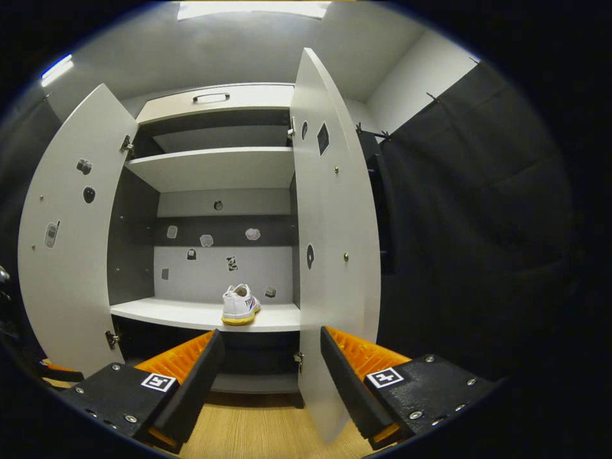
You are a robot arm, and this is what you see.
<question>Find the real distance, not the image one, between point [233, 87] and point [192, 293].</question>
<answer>Approximately 79.5 centimetres.</answer>
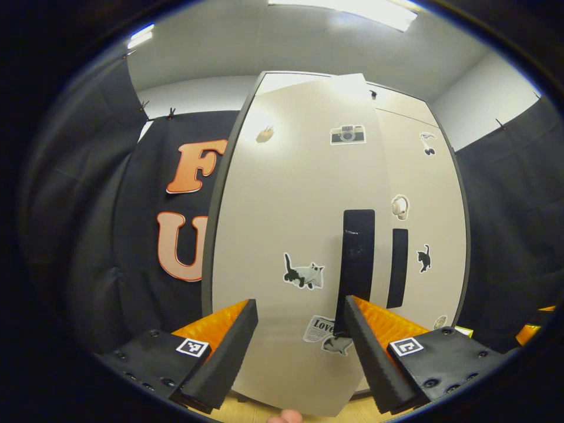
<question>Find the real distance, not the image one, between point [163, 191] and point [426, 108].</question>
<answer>Approximately 110.4 centimetres.</answer>
